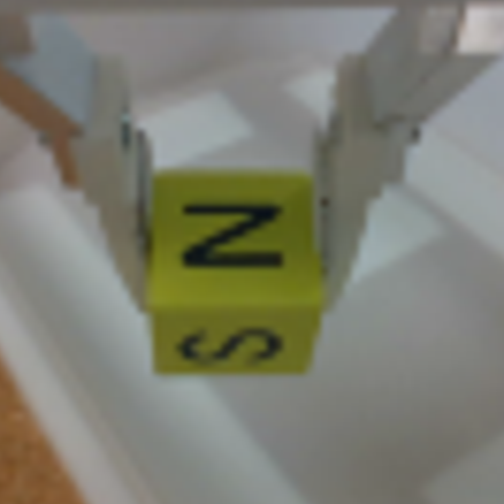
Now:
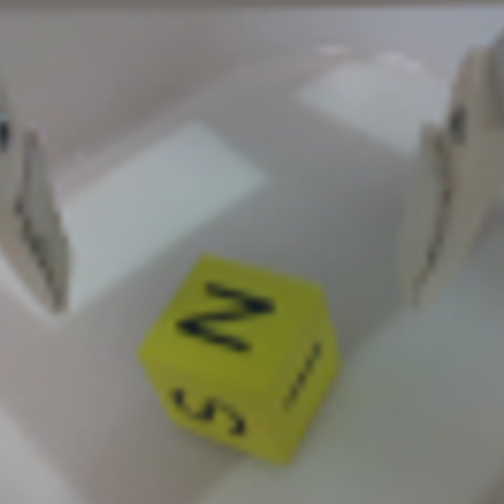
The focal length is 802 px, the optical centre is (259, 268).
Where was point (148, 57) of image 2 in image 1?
[193, 47]
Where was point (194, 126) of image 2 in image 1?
[214, 95]
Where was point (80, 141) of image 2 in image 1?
[141, 92]
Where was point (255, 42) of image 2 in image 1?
[263, 48]
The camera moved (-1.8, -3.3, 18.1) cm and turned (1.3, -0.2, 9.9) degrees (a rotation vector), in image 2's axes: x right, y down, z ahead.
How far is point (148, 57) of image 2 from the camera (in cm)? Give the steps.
In image 1: (193, 47)
Lens distortion: small
Corrected for the turn = (193, 47) rotated by (-1.3, 0.2, -9.9) degrees = (161, 81)
Disparity in y = 81 - 57 = 24 px
Pixels from centre = 81 - 268 = -187 px
Depth = (focal length * move down - pixels from centre * move ahead) / disparity = (802 * (-3.3) - (-187) * 18.1) / 24 = (-2646.6 - (-3384.7)) / 24 = 738.1 / 24 = 30.8 cm
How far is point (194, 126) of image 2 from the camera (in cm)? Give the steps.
In image 1: (214, 95)
Lens distortion: small
Corrected for the turn = (214, 95) rotated by (-1.3, 0.2, -9.9) degrees = (190, 124)
Disparity in x = 190 - 194 = -4 px, too small to triangulate
Depth by eye ≈ 30.7 cm
